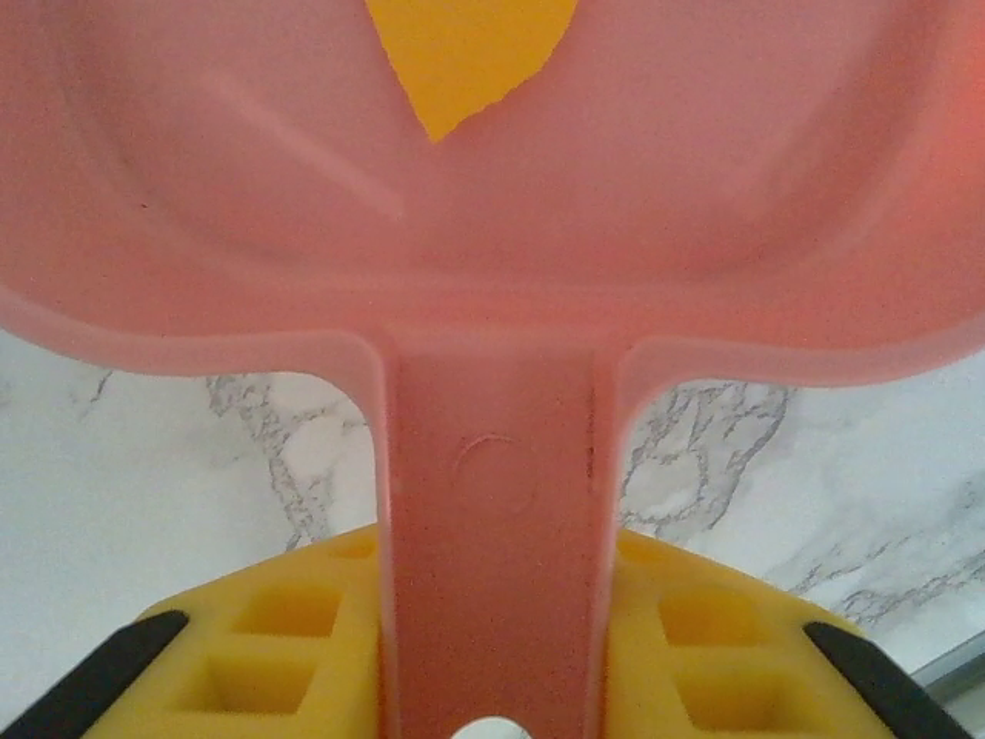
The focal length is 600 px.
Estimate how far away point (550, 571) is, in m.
0.069
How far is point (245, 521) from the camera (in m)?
0.136
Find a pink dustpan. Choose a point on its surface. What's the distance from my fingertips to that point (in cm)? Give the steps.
Where the fingertips would meet: at (496, 554), depth ~ 9.5 cm
Pink dustpan: at (493, 233), depth ~ 9.2 cm
Forward = object depth - fingertip depth = 9.2 - 9.5 = -0.3 cm
Right of the fingertips ~ -0.1 cm
Down from the fingertips ~ -5.0 cm
Distance = sqrt(forward**2 + right**2 + down**2) = sqrt((-0.3)**2 + (-0.1)**2 + (-5.0)**2) = 5.0 cm
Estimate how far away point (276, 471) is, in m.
0.130
